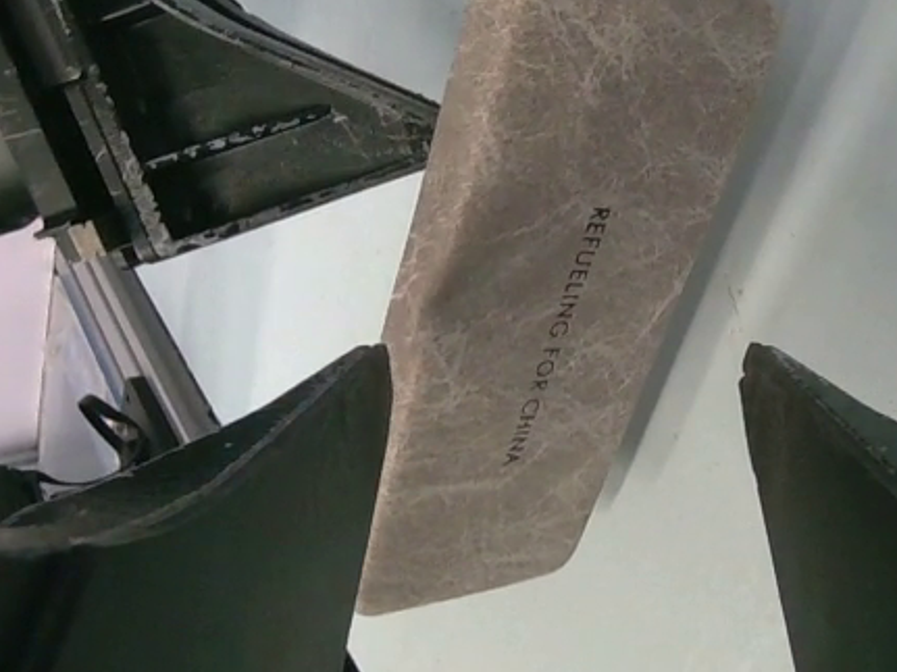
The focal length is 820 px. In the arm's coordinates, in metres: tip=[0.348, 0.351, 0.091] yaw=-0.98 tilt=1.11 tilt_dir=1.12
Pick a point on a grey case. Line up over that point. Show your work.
Grey case: at (606, 84)
Spot straight below the gripper: (786, 333)
Error right in the image ≈ 0.000 m
Error up in the image ≈ 0.053 m
Image right, in the arm's axes = (cos(yaw), sin(yaw)) = (cos(-0.98), sin(-0.98)) = (0.557, -0.830)
Image up, in the arm's axes = (-sin(yaw), cos(yaw)) = (0.830, 0.557)
Move = error right * image right + error up * image up = 0.000 * (0.557, -0.830) + 0.053 * (0.830, 0.557) = (0.044, 0.030) m
New position = tip + move = (0.348, 0.351) + (0.044, 0.030) = (0.392, 0.381) m
Distance to move = sqrt(0.044^2 + 0.030^2) = 0.053 m
Lined up before the move (within 0.02 m)? 0.053 >= 0.02, so no
